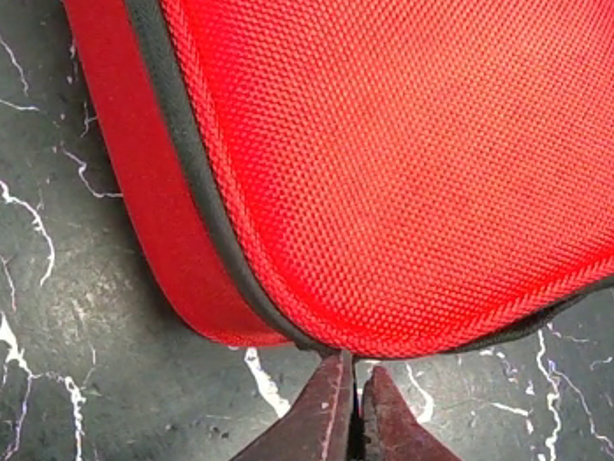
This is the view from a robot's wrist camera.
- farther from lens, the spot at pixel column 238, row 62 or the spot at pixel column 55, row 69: The spot at pixel column 55, row 69.
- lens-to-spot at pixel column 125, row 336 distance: 9.1 inches.
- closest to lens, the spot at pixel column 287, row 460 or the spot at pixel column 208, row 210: The spot at pixel column 287, row 460.
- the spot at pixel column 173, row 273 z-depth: 7.7 inches.
